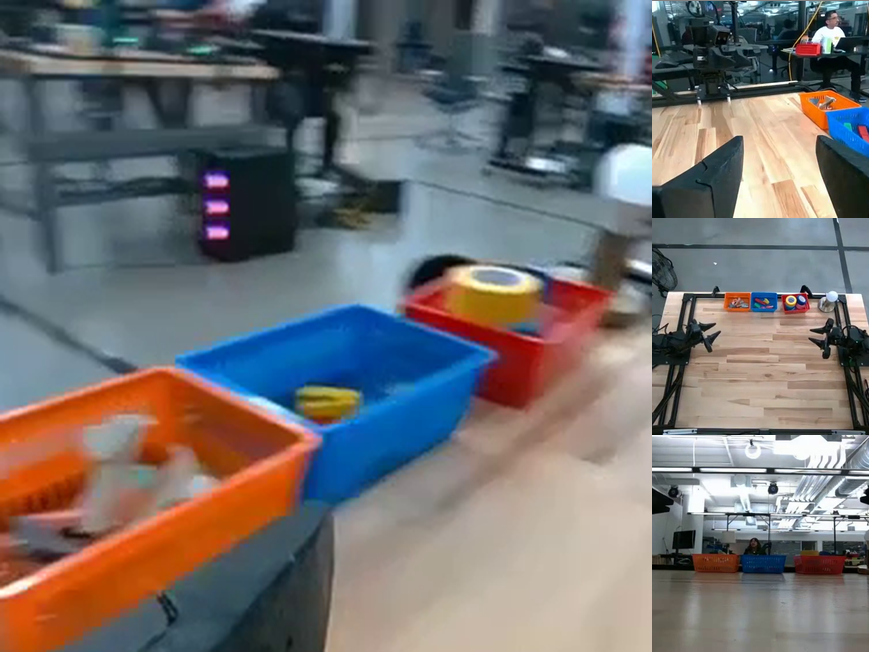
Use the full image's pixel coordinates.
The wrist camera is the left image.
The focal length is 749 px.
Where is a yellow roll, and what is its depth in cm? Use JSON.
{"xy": [498, 294], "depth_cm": 50.7}
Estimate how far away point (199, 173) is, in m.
3.436
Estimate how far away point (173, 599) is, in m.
0.074
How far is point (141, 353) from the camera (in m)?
2.584
